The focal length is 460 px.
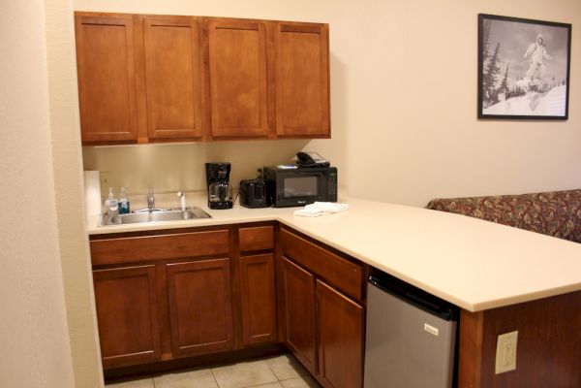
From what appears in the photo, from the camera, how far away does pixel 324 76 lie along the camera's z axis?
9.86 ft

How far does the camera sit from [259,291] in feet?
9.02

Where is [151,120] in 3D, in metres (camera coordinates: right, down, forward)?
(-0.82, -0.43, 2.70)

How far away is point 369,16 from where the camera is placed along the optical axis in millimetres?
3438

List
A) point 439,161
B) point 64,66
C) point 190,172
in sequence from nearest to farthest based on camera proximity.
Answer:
point 64,66
point 190,172
point 439,161

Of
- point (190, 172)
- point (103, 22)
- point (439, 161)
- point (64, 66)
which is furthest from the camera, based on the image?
point (439, 161)

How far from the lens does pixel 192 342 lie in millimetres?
2664

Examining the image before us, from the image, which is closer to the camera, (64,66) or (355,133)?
(64,66)

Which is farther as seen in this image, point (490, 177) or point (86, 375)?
point (490, 177)

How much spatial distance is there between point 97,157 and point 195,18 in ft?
3.53

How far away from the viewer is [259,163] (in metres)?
3.29

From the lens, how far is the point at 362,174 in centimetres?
356

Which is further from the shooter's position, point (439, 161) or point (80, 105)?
point (439, 161)

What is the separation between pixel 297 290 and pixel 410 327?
107cm

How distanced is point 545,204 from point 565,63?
51.9 inches

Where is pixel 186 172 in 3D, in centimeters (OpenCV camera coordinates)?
(-71, -15, 313)

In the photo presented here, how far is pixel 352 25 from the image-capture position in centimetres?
340

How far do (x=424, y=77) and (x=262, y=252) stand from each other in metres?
2.02

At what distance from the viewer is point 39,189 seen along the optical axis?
3.33ft

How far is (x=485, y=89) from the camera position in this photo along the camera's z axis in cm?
384

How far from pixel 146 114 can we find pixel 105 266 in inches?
35.4

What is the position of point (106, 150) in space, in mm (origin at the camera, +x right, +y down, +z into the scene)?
(-1191, -278, 2945)

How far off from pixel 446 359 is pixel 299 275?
1.18 metres
